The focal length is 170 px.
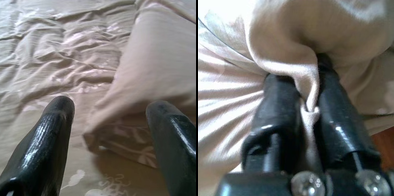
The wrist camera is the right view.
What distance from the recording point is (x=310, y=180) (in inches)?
2.22

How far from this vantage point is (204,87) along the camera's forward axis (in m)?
0.090

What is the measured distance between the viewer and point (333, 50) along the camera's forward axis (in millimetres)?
72

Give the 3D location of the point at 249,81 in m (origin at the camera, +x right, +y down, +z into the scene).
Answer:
(-0.025, -0.009, 0.089)

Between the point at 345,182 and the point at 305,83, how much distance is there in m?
0.037

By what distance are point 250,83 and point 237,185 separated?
0.167 ft

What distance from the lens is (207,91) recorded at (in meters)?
0.090

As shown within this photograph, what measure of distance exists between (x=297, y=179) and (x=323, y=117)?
0.023 m

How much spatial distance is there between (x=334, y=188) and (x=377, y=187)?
1.5cm

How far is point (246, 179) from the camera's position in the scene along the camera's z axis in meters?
0.056

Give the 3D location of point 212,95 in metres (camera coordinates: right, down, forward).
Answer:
(-0.045, -0.001, 0.090)

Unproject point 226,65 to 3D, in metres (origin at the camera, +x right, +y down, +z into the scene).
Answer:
(-0.037, -0.017, 0.088)

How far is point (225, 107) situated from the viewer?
0.089 metres

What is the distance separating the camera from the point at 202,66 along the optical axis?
8.9cm

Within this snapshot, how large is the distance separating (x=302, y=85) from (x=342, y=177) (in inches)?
1.40

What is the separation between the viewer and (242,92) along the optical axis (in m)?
0.090

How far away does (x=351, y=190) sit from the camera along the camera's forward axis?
0.054 meters
